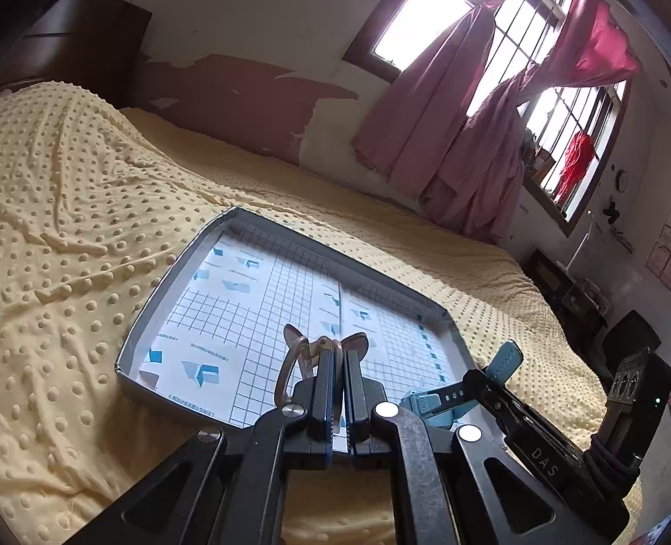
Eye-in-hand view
Does pixel (557, 396) fall at a range of less than 20 centimeters from the camera? no
Does pixel (411, 175) fall at a range of less than 40 centimeters from the camera? no
Does pixel (391, 459) fall at a range of less than 10 centimeters from the camera? yes
Does pixel (124, 293) fall at a range of less than 9 centimeters from the camera? no
Does pixel (193, 380) fall at a range of less than 30 centimeters from the camera? yes
Does pixel (166, 367) fall at a range of less than 30 centimeters from the camera? yes
Distance of pixel (500, 96) from camera < 37 centimeters? no
